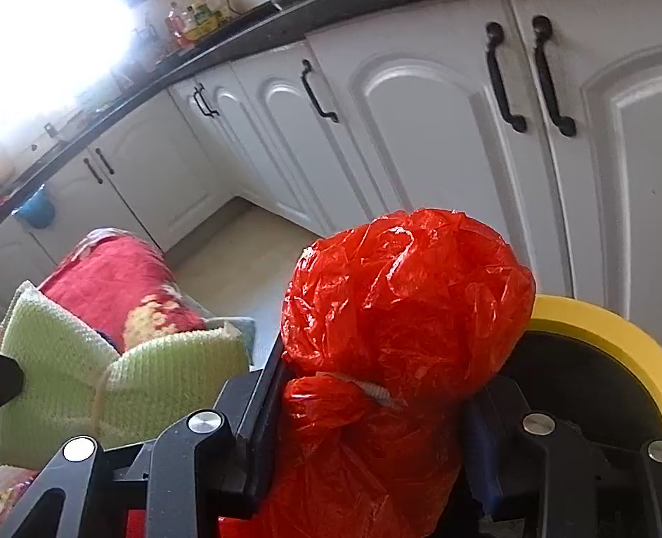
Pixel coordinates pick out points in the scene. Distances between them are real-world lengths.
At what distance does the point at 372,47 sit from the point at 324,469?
55.2 centimetres

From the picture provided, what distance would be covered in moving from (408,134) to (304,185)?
0.536 m

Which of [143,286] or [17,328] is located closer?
[17,328]

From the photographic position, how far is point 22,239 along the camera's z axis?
143.9cm

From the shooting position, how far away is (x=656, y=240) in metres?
0.358

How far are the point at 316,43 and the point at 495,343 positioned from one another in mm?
649

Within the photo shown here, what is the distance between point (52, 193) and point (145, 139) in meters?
0.458

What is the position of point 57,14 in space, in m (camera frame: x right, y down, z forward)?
(-1.463, -1.256, 1.608)

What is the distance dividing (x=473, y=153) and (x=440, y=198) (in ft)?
0.469

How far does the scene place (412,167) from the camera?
2.153 feet

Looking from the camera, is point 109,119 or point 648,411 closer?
point 648,411

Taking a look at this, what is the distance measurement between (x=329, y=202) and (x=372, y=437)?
0.983m

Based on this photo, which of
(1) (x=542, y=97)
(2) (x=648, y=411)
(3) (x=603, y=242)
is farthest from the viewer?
(3) (x=603, y=242)

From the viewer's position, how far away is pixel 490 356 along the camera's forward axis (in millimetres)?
85

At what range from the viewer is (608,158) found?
34.9 centimetres

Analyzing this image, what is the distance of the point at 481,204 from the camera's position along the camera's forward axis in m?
0.578

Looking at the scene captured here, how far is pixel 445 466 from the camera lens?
0.095 m

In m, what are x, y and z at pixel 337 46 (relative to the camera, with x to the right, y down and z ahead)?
(0.005, -0.327, 0.576)

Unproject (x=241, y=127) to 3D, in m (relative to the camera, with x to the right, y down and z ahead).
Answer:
(-0.269, -0.408, 1.199)

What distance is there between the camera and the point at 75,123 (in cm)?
178.1

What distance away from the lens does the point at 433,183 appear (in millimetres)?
644

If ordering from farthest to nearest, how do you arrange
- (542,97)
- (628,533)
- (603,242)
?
(603,242), (542,97), (628,533)
